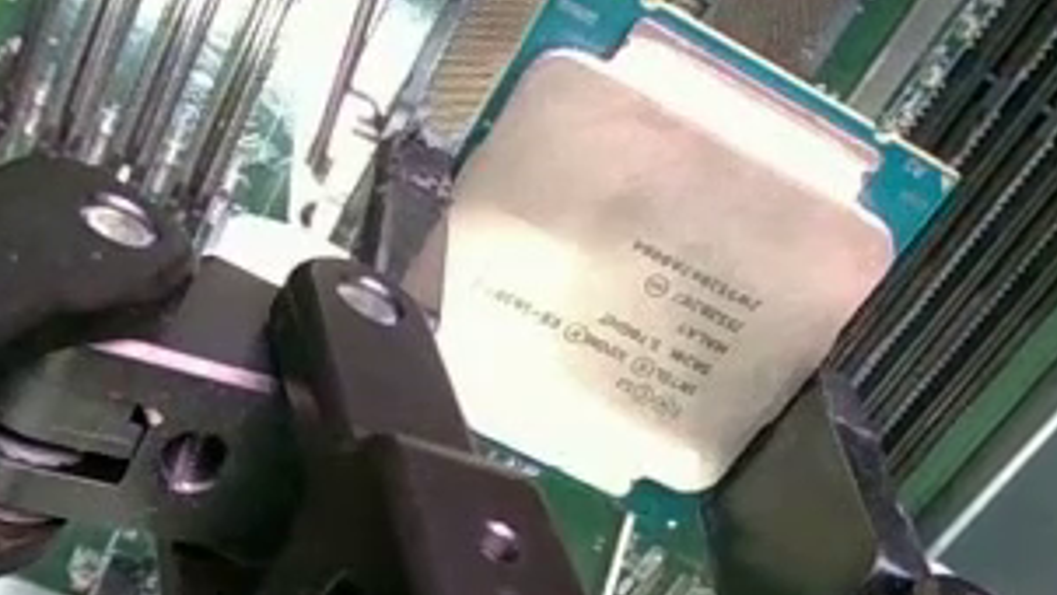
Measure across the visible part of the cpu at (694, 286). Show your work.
Physical span ≈ 4.5 cm
Edge pixels: (463, 154), (822, 359)
Span in the image = √((822 - 463)² + (359 - 154)²) = 413 px
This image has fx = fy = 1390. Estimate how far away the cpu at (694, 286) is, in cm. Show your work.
Distance from the camera = focal length × physical span / span in the image = 1390 × 4.5 / 413 = 15.1 cm
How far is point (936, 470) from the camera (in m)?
0.24
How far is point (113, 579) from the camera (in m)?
0.26
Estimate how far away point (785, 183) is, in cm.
13.8
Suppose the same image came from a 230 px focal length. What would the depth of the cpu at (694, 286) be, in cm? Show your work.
Distance from the camera = focal length × physical span / span in the image = 230 × 4.5 / 413 = 2.5 cm
